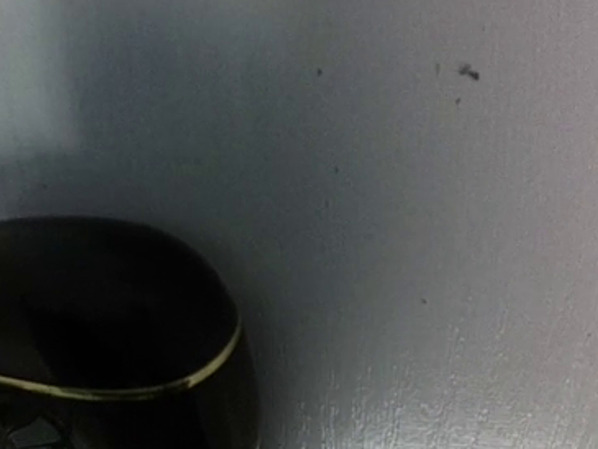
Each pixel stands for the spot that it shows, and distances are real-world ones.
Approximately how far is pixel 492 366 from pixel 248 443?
34mm

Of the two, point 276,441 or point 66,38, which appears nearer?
point 66,38

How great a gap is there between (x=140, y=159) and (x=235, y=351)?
0.027 m

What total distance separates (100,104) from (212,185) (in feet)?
0.059

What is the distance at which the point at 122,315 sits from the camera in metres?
0.059

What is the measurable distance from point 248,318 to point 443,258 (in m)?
0.028

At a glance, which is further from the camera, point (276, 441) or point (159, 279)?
point (276, 441)

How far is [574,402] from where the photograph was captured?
0.070 meters

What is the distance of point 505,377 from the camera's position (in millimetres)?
71

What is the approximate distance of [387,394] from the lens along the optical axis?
0.253 feet

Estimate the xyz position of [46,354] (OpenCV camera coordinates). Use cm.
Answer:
(-2.9, 1.5, 5.9)

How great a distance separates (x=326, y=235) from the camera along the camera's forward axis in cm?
6.8

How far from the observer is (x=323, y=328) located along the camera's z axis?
2.93 inches

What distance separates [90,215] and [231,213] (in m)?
0.022

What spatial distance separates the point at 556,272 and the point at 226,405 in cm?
4.2

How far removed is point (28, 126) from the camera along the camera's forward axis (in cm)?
7.3

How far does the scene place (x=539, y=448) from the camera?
0.245ft

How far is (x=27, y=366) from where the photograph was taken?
0.198ft

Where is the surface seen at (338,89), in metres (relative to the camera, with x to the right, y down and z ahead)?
(0.004, -0.014, 0.059)

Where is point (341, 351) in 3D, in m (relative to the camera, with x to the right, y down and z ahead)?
(0.006, 0.017, 0.076)
